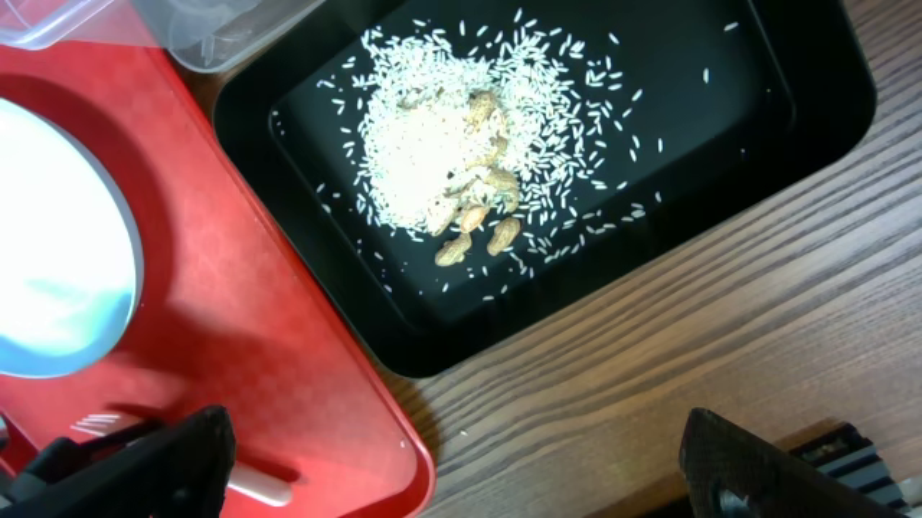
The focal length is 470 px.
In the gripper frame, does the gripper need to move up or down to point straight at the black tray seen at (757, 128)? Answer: up
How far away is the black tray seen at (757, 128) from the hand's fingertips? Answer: roughly 0.244 metres
